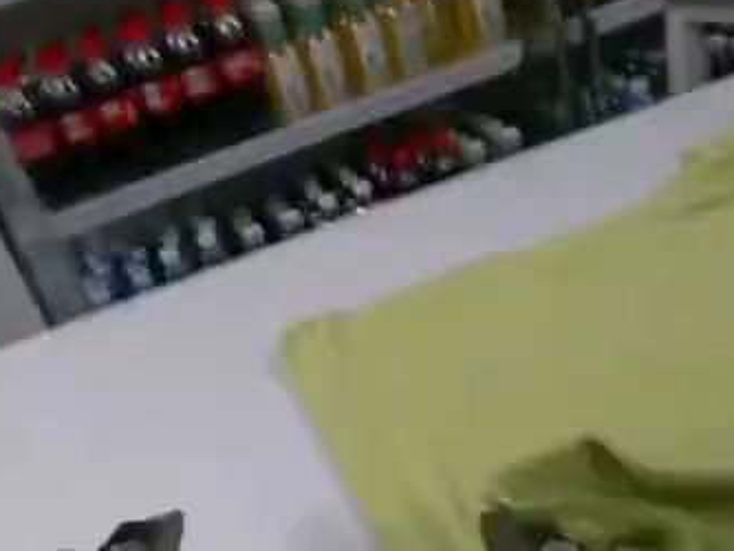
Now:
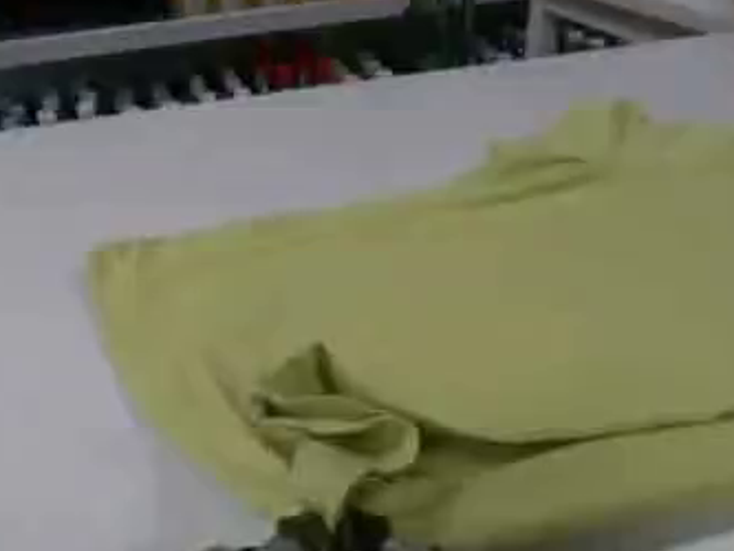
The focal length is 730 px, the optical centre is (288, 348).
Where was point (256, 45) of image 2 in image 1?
[365, 135]
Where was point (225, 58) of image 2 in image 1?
[337, 155]
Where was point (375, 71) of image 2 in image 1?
[500, 131]
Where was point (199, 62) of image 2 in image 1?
[310, 166]
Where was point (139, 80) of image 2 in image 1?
[254, 197]
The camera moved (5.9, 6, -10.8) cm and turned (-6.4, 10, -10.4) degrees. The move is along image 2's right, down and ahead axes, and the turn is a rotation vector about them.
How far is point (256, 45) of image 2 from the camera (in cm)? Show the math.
Match in image 1: (365, 135)
Lens distortion: small
With the camera's turn undone = (365, 135) rotated by (6.4, -10, 10.4) degrees = (284, 52)
Parallax in x = 284 - 256 = 28 px
Pixels from centre = 284 - 288 = -4 px
Depth = (focal length * move right - pixels from centre * move ahead) / parallax = (730 * 5.9 - (-4) * (-10.8)) / 28 = (4307 - 43.2) / 28 = 4263.8 / 28 = 152.3 cm
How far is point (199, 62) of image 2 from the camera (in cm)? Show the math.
Match in image 1: (310, 166)
Lens distortion: small
With the camera's turn undone = (310, 166) rotated by (6.4, -10, 10.4) degrees = (223, 71)
Parallax in x = 223 - 199 = 24 px
Pixels from centre = 223 - 288 = -65 px
Depth = (focal length * move right - pixels from centre * move ahead) / parallax = (730 * 5.9 - (-65) * (-10.8)) / 24 = (4307 - 702) / 24 = 3605 / 24 = 150.2 cm
